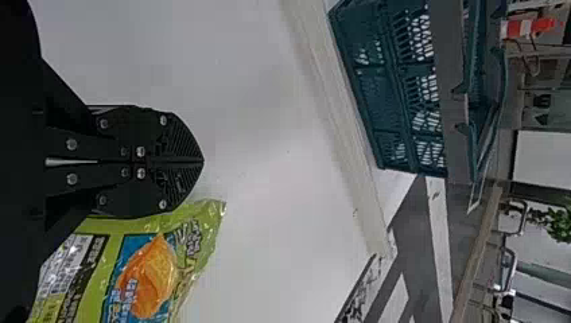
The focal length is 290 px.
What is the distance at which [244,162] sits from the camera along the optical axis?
0.312 metres

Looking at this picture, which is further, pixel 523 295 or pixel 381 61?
pixel 523 295

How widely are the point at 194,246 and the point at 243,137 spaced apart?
120 millimetres

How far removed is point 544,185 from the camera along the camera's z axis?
721.1cm

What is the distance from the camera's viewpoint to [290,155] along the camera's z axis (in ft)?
1.198

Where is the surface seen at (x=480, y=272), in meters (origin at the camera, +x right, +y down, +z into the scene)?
(4.093, 2.424, 6.245)

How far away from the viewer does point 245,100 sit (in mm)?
300

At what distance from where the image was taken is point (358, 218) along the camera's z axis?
52.3cm

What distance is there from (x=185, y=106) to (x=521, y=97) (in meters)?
9.193

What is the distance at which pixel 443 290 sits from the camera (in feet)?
15.286

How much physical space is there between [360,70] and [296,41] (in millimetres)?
119

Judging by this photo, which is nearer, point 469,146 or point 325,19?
point 325,19

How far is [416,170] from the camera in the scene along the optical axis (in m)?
0.487

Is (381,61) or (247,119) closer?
(247,119)

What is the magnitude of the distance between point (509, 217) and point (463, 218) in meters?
2.970

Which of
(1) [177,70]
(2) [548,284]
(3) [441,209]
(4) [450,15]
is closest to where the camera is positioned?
(1) [177,70]

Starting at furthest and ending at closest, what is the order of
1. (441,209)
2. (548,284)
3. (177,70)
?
(548,284), (441,209), (177,70)

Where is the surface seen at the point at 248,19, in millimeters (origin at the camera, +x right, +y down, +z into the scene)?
(-41, -139, 287)

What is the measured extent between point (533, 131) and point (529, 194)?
1555 millimetres

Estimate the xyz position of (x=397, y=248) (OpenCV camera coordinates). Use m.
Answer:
(1.053, 0.862, 2.847)

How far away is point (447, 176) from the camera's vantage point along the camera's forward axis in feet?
1.521

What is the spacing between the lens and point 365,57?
0.399m

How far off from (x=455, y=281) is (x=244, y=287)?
623.2 centimetres
